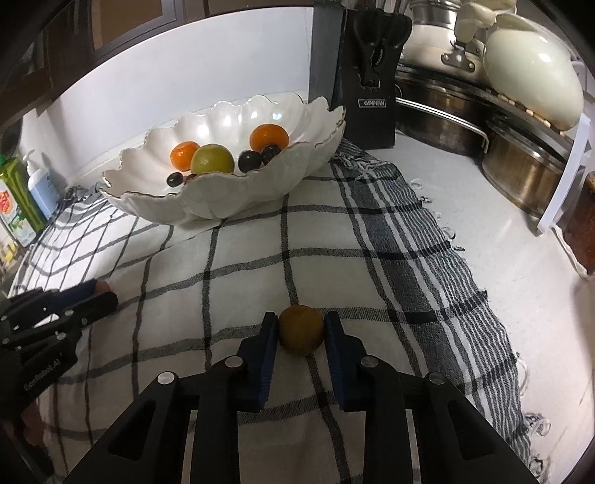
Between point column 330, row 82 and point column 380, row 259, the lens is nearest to point column 380, row 259.
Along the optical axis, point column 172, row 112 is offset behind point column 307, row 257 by 148 mm.
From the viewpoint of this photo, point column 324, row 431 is 91 mm away.
